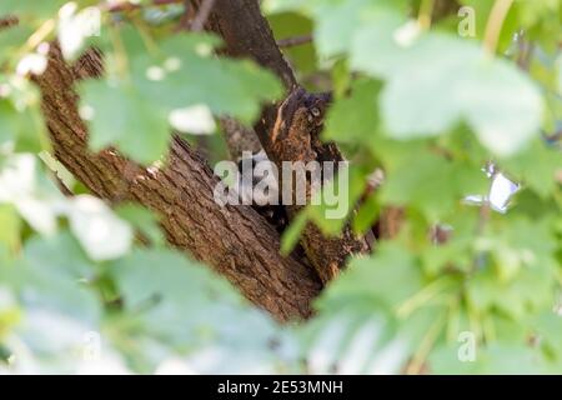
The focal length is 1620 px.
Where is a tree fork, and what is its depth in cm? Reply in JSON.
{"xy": [177, 200], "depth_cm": 269.1}
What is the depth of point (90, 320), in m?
1.73
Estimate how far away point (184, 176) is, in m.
2.71
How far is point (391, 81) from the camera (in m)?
1.68
